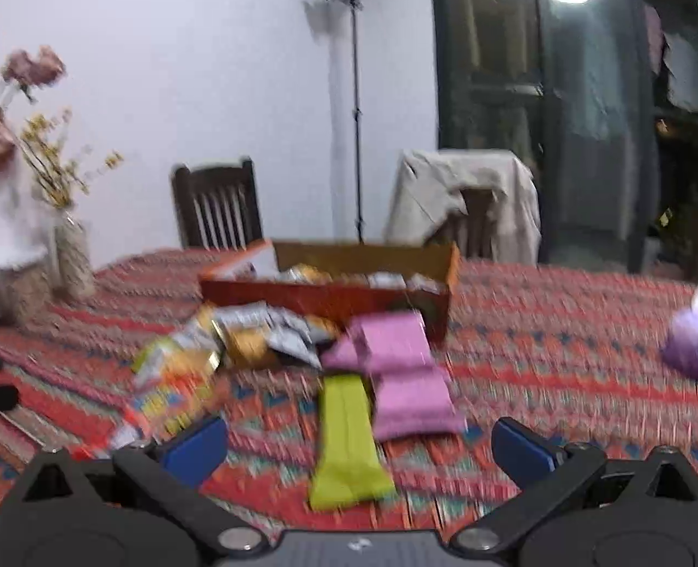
From the lens, point column 586, row 422 is about 28.9 centimeters away.
Seen from the camera, point column 226, row 120 lies at a depth of 125.6 centimeters.
Point column 83, row 301 is at a depth of 64.9 centimeters.
